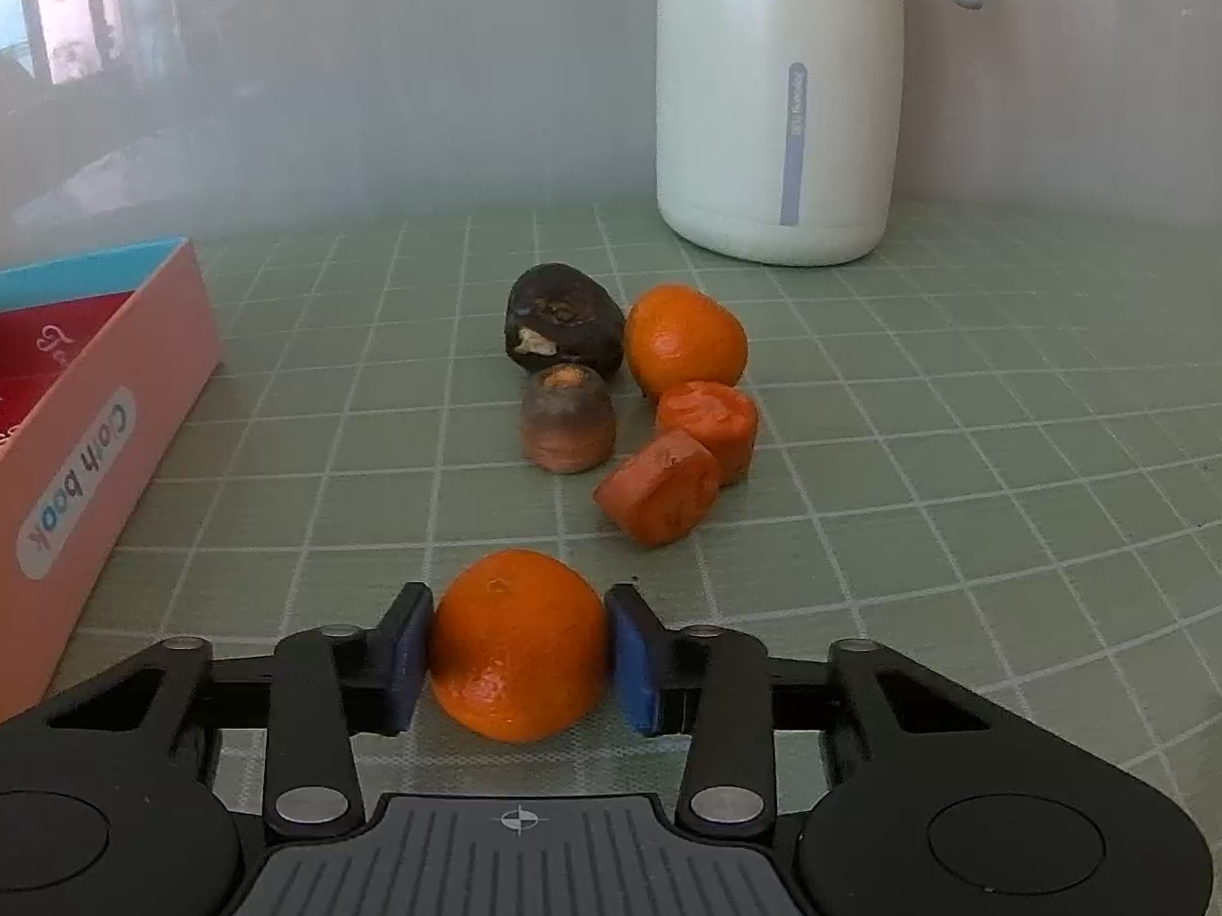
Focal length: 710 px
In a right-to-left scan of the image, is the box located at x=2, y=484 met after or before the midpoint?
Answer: After.
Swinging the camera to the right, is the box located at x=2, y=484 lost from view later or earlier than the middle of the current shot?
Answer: Earlier.
